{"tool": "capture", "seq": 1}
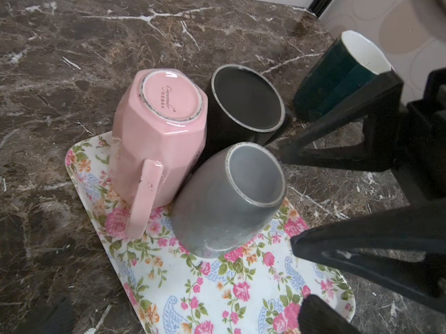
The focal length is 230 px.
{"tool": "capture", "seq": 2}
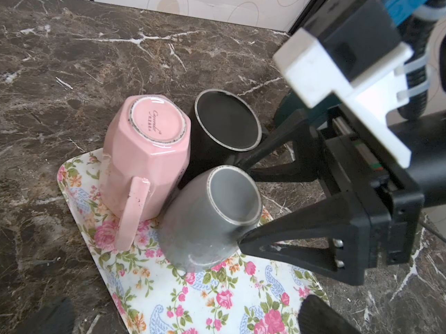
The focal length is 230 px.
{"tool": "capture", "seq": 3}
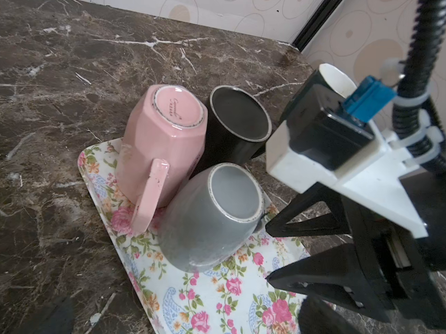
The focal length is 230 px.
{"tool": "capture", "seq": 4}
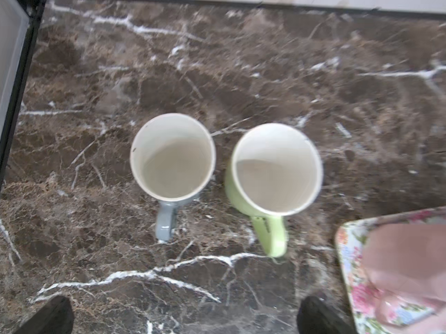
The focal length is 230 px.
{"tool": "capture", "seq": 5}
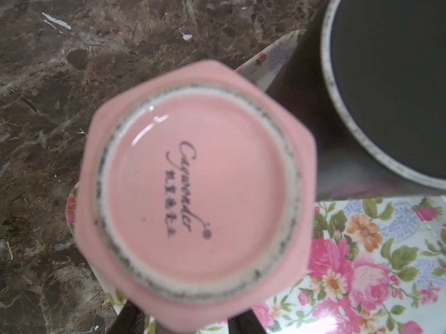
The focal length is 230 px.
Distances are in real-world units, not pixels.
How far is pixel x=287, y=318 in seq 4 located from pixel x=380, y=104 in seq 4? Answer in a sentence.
It comes to 31.0 cm.
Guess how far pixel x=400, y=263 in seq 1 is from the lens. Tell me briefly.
Estimated at 13.5 cm.
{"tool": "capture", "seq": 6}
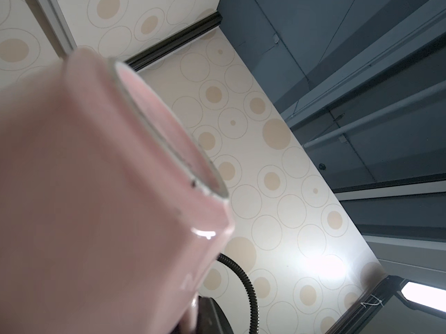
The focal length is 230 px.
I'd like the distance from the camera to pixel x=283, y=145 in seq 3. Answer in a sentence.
I'd estimate 13.1 cm.
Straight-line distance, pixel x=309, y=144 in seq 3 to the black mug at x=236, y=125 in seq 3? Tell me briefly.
Straight line: 13.8 cm.
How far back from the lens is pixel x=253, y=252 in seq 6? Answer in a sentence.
The depth is 73.6 cm.
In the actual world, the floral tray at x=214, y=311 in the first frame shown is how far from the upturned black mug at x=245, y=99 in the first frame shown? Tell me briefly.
Looks like 19.2 cm.
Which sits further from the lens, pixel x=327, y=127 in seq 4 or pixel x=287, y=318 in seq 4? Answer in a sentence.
My answer is pixel x=327, y=127 in seq 4.
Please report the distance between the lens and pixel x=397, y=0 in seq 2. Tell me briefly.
12.5 cm from the camera.
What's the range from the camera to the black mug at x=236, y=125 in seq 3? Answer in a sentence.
Its depth is about 25.4 cm.
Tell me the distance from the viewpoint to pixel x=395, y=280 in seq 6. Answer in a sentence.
The camera is 83.5 cm from pixel x=395, y=280 in seq 6.
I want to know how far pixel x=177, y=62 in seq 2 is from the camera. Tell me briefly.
About 42.1 cm.
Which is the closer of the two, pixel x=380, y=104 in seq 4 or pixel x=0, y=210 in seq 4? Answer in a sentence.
Pixel x=0, y=210 in seq 4 is closest.
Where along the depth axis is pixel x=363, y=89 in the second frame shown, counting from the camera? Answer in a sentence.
It's 13.0 cm away.
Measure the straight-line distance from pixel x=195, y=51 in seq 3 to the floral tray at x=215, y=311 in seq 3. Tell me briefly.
About 44.3 cm, straight-line.
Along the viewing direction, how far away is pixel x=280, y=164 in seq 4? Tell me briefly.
28.1 cm.
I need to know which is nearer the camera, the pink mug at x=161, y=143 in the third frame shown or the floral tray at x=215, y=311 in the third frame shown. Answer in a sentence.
I'd say the pink mug.
